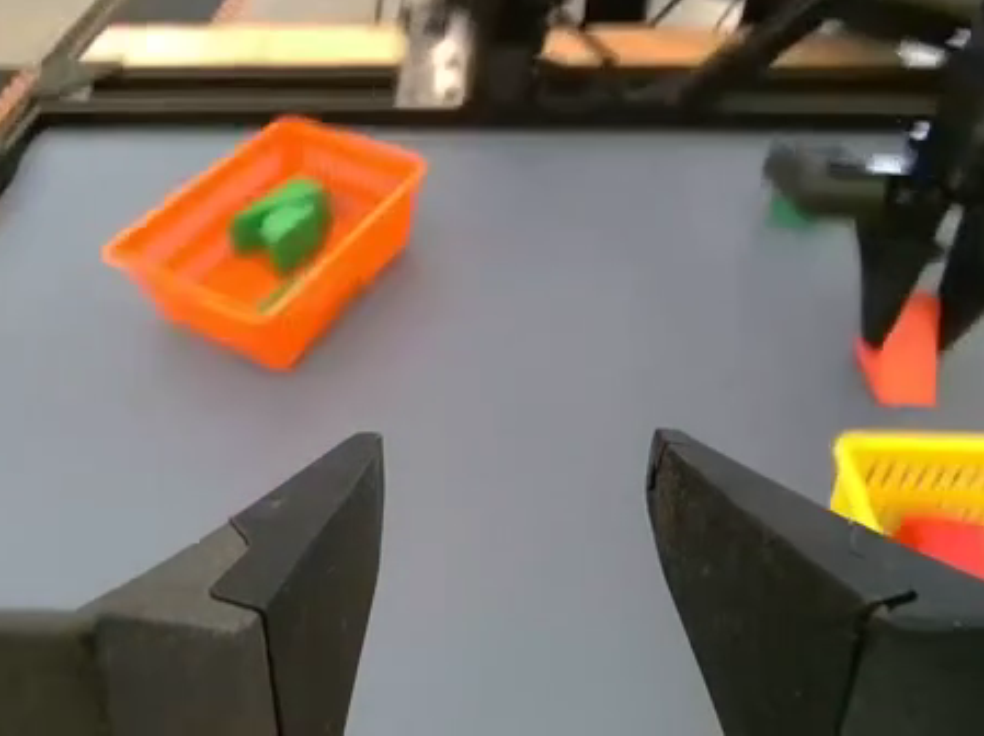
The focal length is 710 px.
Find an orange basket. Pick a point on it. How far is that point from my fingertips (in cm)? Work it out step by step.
Where the fingertips would meet: pixel (516, 473), depth ≈ 11.0 cm
Orange basket: pixel (253, 327), depth ≈ 35.0 cm
Forward = object depth − fingertip depth = 35.0 − 11.0 = 24.0 cm
Right of the fingertips ≈ -10.8 cm
Down from the fingertips ≈ -3.0 cm
Distance = √(forward² + right² + down²) = √(24.0² + (-10.8)² + (-3.0)²) = 26.5 cm
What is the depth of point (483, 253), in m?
0.45
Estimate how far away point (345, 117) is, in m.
0.55
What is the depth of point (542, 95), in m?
0.54
